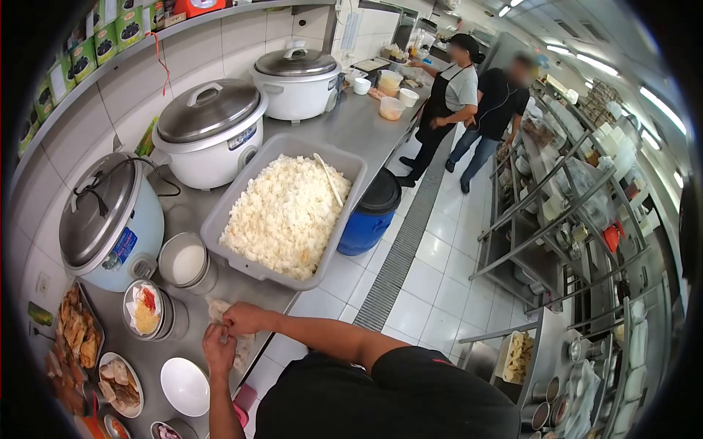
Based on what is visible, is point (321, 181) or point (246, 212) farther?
point (321, 181)

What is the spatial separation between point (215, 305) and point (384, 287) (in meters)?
1.315

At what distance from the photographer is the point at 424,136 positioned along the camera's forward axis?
181.3cm

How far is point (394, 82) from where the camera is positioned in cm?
125.1

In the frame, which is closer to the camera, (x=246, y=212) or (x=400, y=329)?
(x=246, y=212)

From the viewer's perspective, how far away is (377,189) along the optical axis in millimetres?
1224

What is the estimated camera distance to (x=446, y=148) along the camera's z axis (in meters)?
2.731

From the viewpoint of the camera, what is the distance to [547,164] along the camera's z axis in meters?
1.802

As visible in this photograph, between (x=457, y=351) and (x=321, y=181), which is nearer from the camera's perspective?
(x=321, y=181)

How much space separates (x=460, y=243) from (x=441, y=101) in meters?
1.306

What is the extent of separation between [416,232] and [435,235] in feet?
0.640

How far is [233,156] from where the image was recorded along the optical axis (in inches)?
25.83

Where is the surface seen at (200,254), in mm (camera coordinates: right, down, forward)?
(-403, 72, 496)

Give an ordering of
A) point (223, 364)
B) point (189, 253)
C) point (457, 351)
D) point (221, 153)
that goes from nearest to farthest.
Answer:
point (223, 364), point (189, 253), point (221, 153), point (457, 351)

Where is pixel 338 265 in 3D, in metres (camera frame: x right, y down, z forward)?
(-0.100, 0.272, 1.584)

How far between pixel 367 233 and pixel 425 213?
38.75 inches

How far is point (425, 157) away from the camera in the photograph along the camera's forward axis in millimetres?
1913

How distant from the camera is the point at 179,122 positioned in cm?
54.3

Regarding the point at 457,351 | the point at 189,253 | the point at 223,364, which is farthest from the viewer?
the point at 457,351

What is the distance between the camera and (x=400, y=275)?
67.16 inches

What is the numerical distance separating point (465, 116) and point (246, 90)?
1.450 m

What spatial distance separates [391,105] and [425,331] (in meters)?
1.558

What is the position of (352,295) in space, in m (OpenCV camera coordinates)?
(-0.003, 0.479, 1.539)
